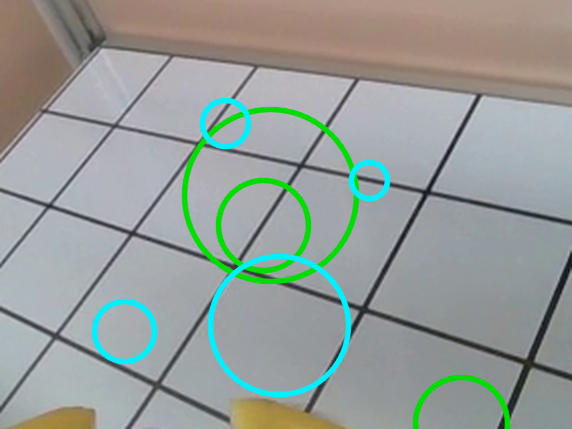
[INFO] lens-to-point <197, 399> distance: 0.510 m.
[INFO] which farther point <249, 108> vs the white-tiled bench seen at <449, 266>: Point <249, 108>.
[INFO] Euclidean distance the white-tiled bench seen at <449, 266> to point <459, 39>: 0.200 m.
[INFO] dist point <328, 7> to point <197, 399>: 0.345 m.
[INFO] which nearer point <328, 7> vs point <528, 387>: Point <528, 387>.
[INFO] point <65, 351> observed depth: 0.563 m.
